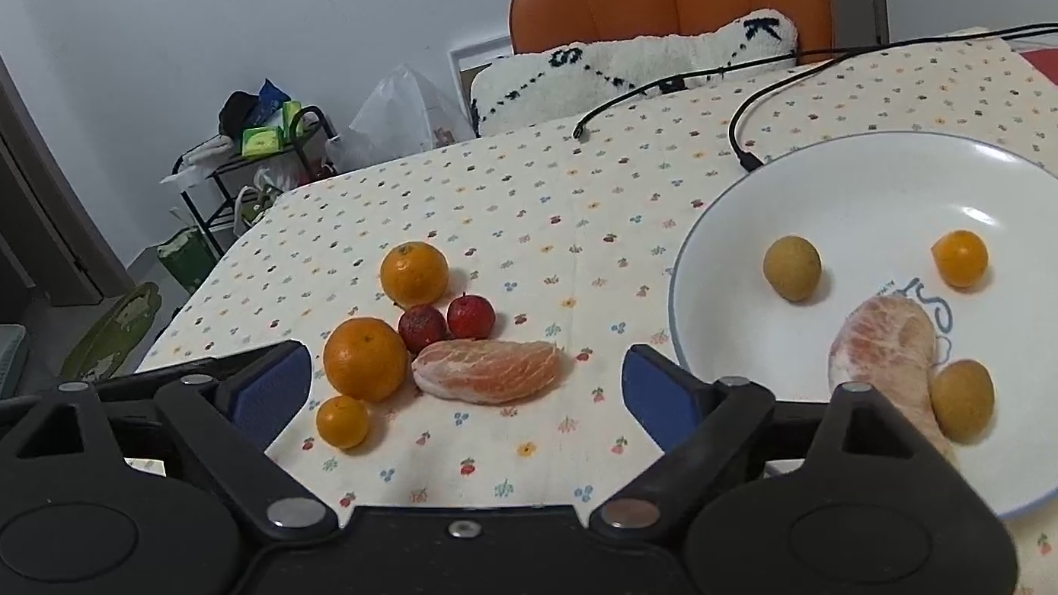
The breadth of the small orange fruit seen at (365,355) is about 4.1 centimetres.
The small orange fruit seen at (365,355) and the peeled pink segment seen at (484,372) are 5.9 centimetres apart.
The plate seen at (874,200) has a depth from the camera of 22.2 centimetres.
